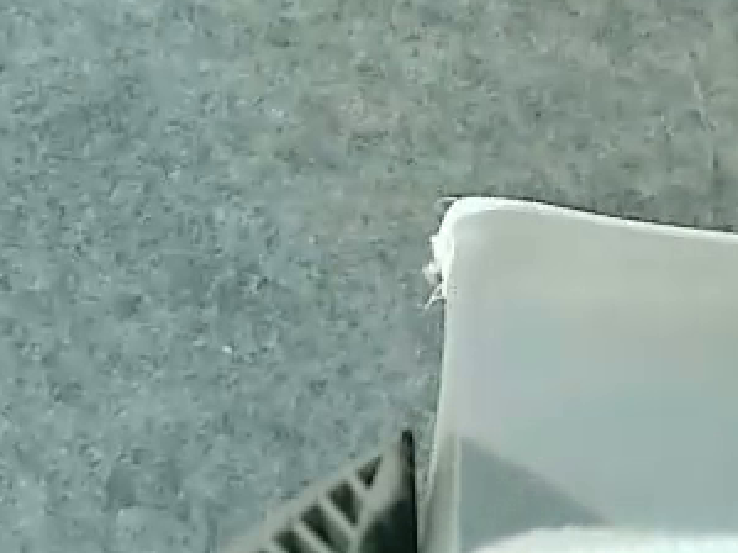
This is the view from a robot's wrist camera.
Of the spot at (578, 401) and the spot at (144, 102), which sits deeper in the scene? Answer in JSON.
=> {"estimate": "spot at (144, 102)"}
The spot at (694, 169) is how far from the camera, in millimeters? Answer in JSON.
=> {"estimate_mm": 268}
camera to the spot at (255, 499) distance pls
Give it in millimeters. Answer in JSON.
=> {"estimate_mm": 267}
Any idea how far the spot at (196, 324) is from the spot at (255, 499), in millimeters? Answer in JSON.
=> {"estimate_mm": 44}
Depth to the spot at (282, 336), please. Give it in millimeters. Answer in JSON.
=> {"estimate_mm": 274}
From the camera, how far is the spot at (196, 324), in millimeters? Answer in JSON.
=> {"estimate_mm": 276}
